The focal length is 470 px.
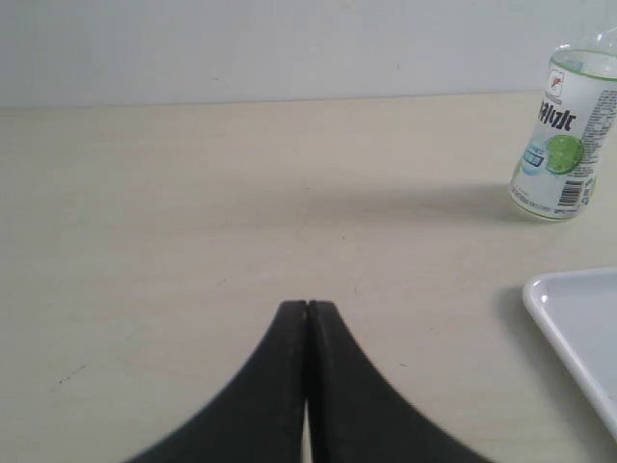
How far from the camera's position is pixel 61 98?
2.073 feet

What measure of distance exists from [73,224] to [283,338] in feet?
1.31

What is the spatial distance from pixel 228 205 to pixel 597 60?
0.34 meters

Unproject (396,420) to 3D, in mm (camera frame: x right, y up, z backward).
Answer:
(13, -30, -69)

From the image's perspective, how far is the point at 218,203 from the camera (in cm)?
46.6

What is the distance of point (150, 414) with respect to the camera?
290 millimetres

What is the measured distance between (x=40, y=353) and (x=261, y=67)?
443mm

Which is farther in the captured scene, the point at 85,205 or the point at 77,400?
the point at 85,205

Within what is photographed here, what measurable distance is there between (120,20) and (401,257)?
17.54 inches

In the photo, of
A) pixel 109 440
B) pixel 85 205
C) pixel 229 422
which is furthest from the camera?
pixel 85 205

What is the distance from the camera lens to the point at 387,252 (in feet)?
1.34

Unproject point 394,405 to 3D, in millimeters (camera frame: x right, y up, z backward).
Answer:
(13, -30, -73)

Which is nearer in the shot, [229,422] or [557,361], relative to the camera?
[229,422]

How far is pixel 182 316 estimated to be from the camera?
35.0 cm

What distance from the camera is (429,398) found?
299 millimetres

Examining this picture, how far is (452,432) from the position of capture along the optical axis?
0.28 meters

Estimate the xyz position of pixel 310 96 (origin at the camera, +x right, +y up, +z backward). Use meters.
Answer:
(0.005, 0.160, -0.672)

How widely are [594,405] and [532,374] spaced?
0.04m

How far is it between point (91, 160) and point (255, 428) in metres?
0.52

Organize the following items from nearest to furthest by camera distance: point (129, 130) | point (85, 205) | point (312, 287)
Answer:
point (312, 287) → point (85, 205) → point (129, 130)

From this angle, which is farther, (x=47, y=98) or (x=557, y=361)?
(x=47, y=98)

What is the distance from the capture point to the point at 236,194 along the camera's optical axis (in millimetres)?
478

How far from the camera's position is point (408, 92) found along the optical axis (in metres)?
0.69
